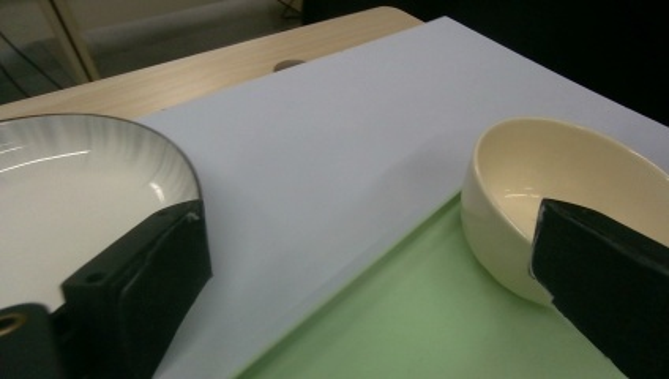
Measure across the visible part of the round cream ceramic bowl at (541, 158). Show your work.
True size ~ 11.9 cm
Opposite edges: (467, 240), (642, 156)
Size in the image = sqrt((642 - 467)**2 + (240 - 156)**2) = 194 px
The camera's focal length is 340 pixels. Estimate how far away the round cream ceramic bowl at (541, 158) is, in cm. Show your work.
Depth = focal length * true size / size in the image = 340 * 11.9 / 194 = 20.9 cm
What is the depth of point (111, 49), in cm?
142.5
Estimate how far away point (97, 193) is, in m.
0.213
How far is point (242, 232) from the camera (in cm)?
21.6
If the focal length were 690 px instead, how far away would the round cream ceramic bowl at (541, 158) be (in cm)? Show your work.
Depth = focal length * true size / size in the image = 690 * 11.9 / 194 = 42.3 cm
